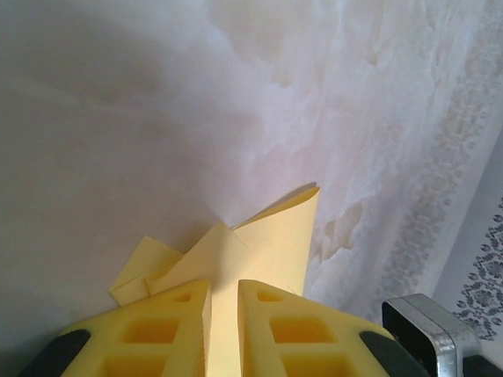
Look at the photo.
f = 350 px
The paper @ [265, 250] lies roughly 2.3 centimeters from the fingertips.
